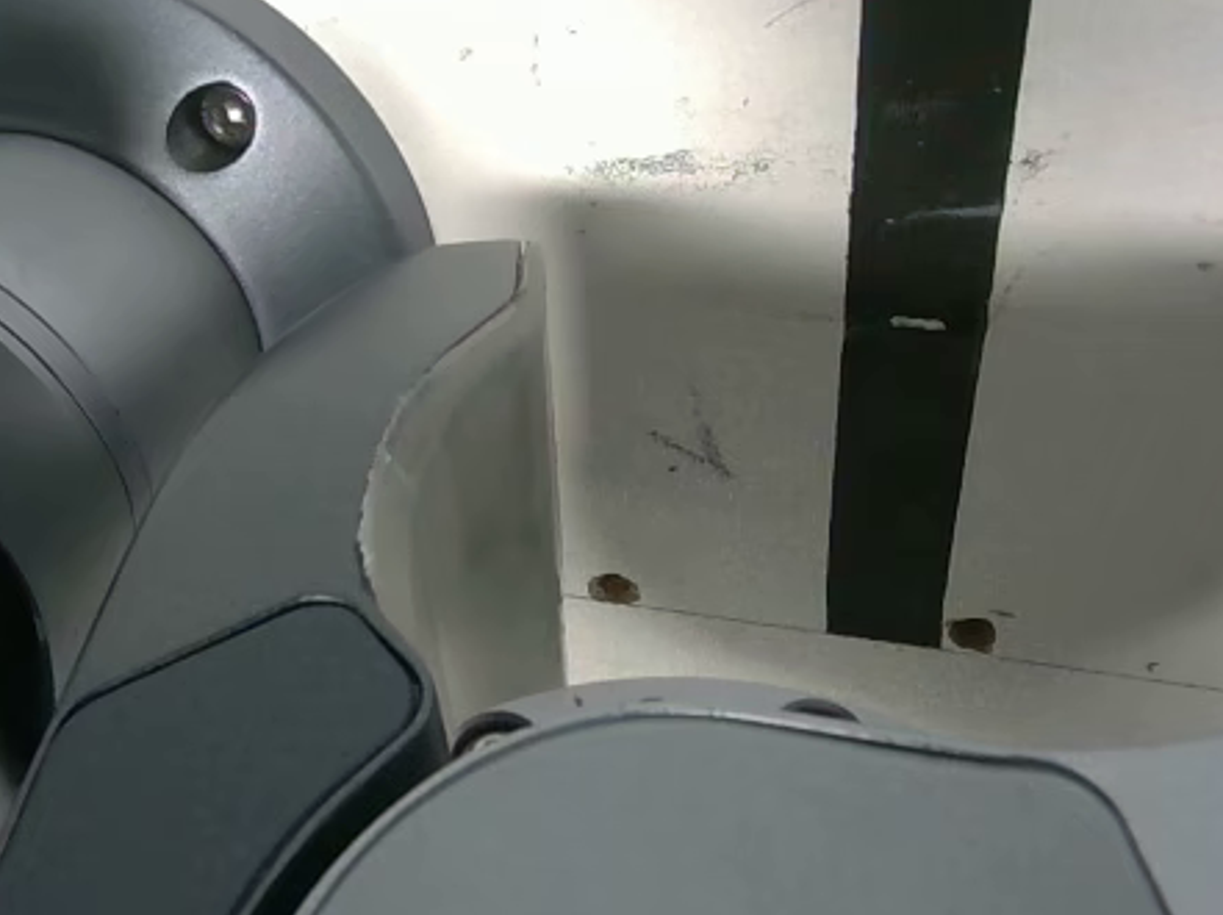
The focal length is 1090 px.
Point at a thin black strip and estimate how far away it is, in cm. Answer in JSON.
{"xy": [930, 162], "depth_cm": 14.6}
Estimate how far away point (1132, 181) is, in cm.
14.0
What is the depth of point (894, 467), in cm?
17.5
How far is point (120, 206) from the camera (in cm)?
15.1
